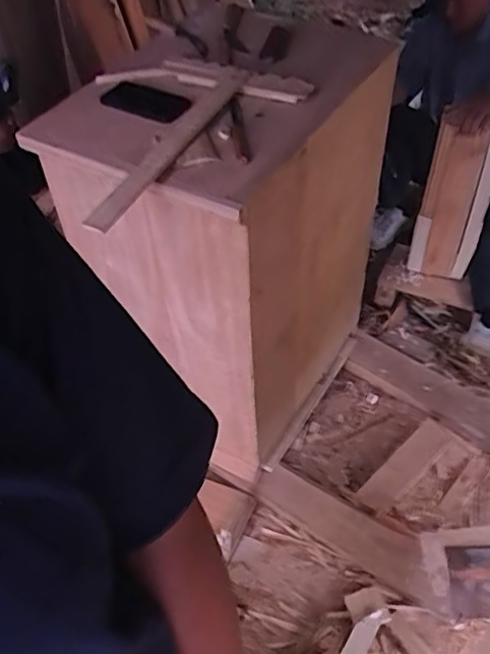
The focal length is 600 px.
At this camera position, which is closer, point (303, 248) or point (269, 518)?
point (303, 248)

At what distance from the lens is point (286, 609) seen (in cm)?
137.4

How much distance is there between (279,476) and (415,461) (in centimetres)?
37.2

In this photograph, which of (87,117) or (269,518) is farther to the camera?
(269,518)

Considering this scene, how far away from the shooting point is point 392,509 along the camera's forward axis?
1.500 metres

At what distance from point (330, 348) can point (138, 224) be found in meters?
0.788

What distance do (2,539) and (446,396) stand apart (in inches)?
63.11

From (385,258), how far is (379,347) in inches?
14.98

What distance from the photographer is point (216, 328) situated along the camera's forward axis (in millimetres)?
1162

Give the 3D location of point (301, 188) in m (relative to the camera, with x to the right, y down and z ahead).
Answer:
(0.102, -0.248, 1.103)

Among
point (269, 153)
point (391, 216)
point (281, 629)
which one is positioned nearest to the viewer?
point (269, 153)

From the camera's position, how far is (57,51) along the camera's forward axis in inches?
84.85

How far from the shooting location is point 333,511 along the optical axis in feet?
4.817

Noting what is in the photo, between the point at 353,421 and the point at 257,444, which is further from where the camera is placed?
the point at 353,421

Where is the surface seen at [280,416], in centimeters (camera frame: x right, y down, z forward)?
(9.0, 22.8, 152.9)

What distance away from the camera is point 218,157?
1.014 m

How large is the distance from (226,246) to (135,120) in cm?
28.6

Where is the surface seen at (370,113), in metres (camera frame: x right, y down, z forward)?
(0.255, -0.433, 1.253)

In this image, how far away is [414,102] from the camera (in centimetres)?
230.1

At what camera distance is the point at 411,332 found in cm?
187.8

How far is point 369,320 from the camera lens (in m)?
1.931

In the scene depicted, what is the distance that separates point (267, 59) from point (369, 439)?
98.2 cm

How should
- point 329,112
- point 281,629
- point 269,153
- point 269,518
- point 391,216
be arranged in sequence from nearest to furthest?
point 269,153 → point 329,112 → point 281,629 → point 269,518 → point 391,216
